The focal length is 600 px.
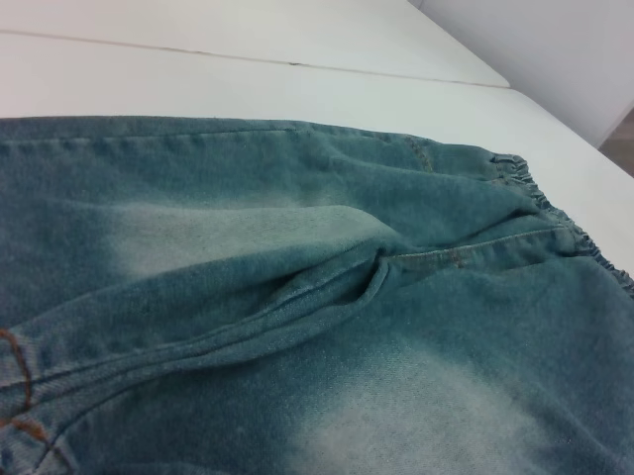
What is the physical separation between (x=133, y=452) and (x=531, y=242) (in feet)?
1.128

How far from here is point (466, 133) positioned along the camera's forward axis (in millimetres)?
646

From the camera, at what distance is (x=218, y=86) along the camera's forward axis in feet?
1.551

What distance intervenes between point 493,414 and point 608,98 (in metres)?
0.703

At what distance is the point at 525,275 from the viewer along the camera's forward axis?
42.7 cm

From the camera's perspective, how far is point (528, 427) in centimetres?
31.9

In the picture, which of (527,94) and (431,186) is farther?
(527,94)

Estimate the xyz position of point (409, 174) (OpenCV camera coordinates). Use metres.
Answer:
(0.070, -0.047, 0.428)

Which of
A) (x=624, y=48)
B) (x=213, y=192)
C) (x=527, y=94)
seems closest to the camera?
(x=213, y=192)

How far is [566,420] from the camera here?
33.3cm

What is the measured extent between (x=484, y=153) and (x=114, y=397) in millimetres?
414

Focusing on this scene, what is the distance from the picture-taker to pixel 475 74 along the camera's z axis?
2.791ft

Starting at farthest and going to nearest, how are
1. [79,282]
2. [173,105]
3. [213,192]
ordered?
1. [173,105]
2. [213,192]
3. [79,282]

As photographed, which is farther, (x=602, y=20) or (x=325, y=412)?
(x=602, y=20)

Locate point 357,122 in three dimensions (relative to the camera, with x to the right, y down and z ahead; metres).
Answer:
(0.042, -0.106, 0.541)

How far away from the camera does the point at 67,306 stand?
207mm

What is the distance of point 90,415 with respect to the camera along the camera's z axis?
0.668 feet

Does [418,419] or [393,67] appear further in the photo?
[393,67]

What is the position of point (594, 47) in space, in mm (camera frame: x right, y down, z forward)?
(405, -276, 869)

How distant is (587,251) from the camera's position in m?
0.480

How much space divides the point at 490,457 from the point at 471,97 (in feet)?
1.824

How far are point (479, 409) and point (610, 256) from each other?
0.317 meters

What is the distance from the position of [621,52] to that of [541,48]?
0.375ft
